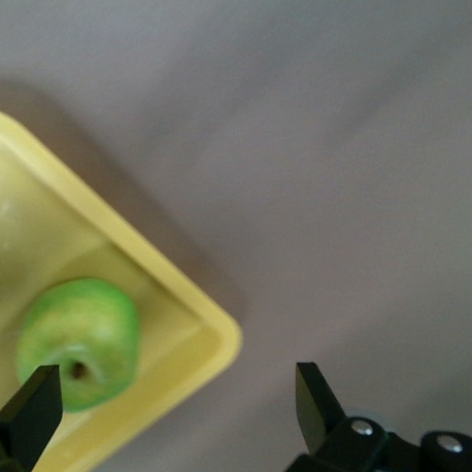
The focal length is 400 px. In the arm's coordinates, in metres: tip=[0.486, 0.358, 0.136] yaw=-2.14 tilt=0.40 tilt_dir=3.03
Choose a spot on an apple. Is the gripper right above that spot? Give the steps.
Apple: at (80, 327)
Where the gripper would land: (151, 223)
Offset right in the image ≈ -0.050 m
Offset up in the image ≈ -0.035 m
Image right, in the arm's axes = (cos(yaw), sin(yaw)) = (cos(-2.14), sin(-2.14)) = (-0.539, -0.842)
Image up, in the arm's axes = (-sin(yaw), cos(yaw)) = (0.842, -0.539)
Move = offset right × image right + offset up × image up = -0.050 × (-0.539, -0.842) + (-0.035) × (0.842, -0.539) = (-0.003, 0.061) m
Target = tip + move = (0.486, 0.358) + (-0.003, 0.061) = (0.483, 0.419) m
Distance to move = √((-0.003)² + 0.061²) = 0.061 m
Lined up (within 0.02 m)? 0.061 ≥ 0.02, so no
